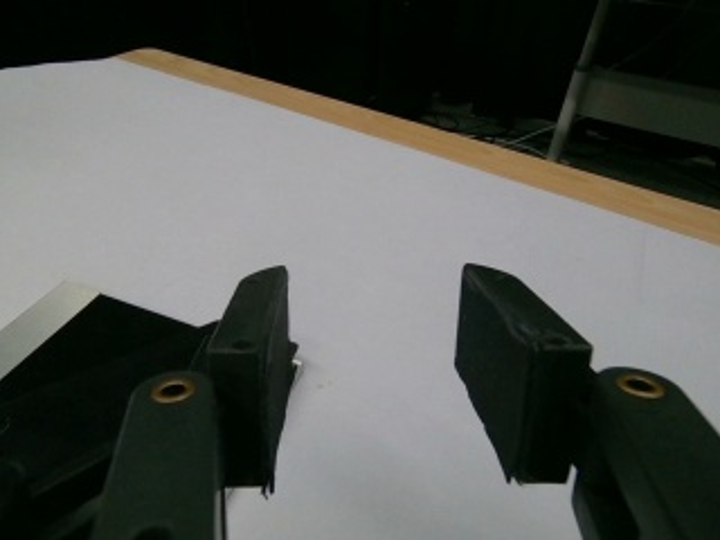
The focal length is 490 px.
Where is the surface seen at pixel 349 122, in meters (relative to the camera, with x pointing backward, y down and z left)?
(-0.489, -0.147, 0.011)

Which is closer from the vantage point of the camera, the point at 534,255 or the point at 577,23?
the point at 534,255

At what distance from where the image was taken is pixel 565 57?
6.389 feet

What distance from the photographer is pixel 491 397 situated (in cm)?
8.5

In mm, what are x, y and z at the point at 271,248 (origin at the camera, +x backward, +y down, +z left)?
(-324, -14, 60)

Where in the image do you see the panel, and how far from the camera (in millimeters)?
(48, 372), 234 millimeters

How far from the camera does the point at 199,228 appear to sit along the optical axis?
33.7 cm

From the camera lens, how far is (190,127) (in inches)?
18.19

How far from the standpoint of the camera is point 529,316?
79mm

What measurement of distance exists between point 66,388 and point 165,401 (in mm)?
192

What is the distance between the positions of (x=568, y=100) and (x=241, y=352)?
171.4 cm

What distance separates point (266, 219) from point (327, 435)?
178mm

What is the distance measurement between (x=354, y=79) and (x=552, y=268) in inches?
67.19

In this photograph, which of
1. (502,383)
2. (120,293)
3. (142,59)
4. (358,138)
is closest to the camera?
(502,383)

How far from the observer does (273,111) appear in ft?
1.637

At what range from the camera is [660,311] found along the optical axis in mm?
301

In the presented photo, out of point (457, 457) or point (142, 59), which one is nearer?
point (457, 457)

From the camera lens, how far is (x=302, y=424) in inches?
8.81
